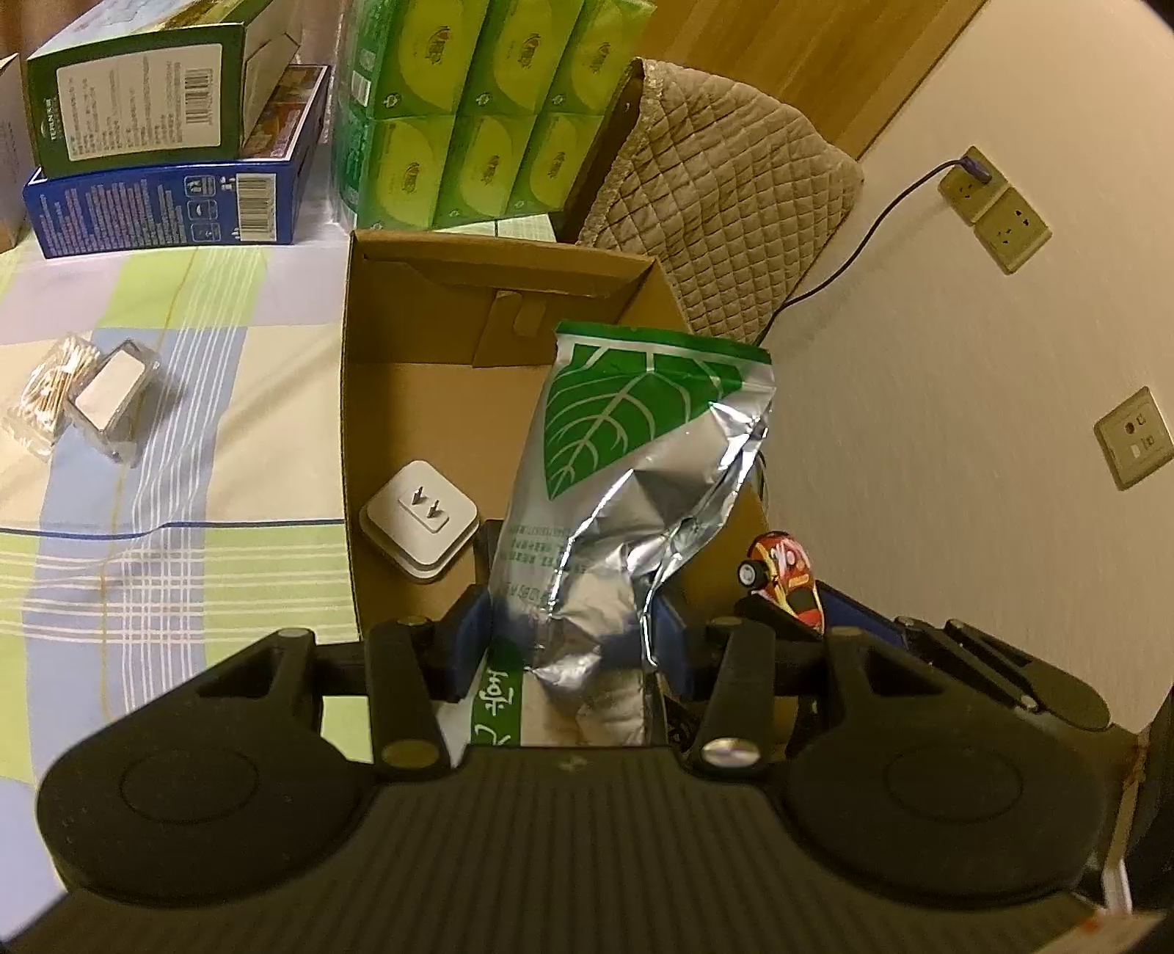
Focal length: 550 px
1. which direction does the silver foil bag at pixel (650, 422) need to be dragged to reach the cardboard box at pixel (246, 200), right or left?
left
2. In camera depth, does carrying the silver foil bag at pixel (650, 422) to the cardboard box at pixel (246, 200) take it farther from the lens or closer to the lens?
farther
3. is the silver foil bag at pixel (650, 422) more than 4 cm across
yes
